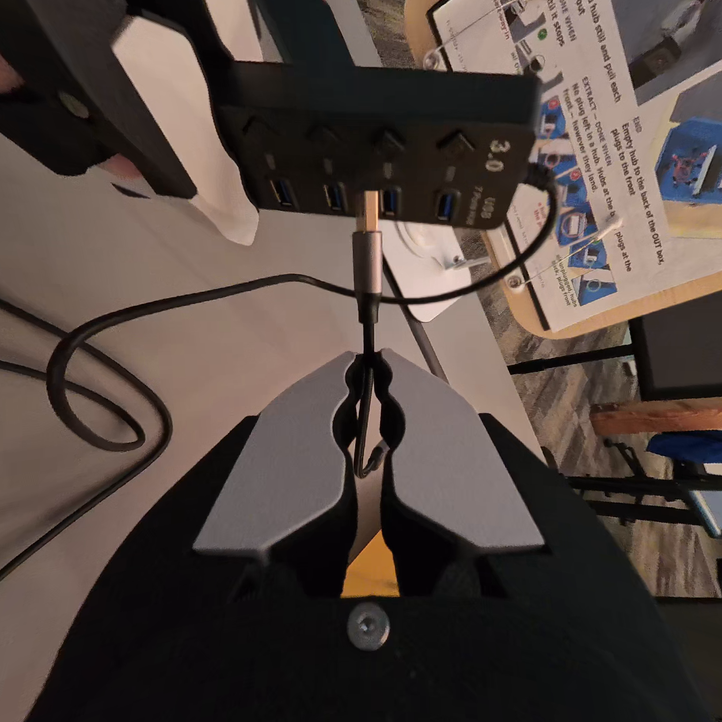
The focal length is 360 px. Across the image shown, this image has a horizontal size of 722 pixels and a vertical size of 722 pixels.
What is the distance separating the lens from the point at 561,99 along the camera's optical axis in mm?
287

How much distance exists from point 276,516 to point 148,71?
112 millimetres

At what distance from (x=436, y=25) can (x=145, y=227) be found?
0.278m

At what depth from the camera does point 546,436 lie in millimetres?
2193

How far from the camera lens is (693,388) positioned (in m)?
0.686

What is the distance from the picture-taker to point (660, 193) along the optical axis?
28.4 cm

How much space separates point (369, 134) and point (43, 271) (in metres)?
0.224

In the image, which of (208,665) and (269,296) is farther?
(269,296)

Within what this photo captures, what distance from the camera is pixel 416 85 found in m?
0.114

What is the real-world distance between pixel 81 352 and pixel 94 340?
11 mm

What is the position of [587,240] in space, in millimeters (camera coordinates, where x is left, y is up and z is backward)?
(-199, 104, -311)

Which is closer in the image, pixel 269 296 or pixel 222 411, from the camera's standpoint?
pixel 222 411

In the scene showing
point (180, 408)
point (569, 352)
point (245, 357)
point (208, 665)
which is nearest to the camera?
point (208, 665)

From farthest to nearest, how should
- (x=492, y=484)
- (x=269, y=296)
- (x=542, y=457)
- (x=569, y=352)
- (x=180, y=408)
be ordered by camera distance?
(x=569, y=352), (x=542, y=457), (x=269, y=296), (x=180, y=408), (x=492, y=484)

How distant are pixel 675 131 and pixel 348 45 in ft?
1.238

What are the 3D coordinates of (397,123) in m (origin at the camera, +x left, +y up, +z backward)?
(-0.012, 0.072, -0.113)

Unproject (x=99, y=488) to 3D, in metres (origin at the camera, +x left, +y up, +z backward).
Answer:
(0.160, -0.080, -0.221)

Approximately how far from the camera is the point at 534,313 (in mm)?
346

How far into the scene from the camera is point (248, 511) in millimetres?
70

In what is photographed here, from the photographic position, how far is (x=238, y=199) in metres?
0.144

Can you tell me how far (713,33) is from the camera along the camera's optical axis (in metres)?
0.246

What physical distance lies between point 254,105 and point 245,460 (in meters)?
0.110

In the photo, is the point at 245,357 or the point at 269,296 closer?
the point at 245,357
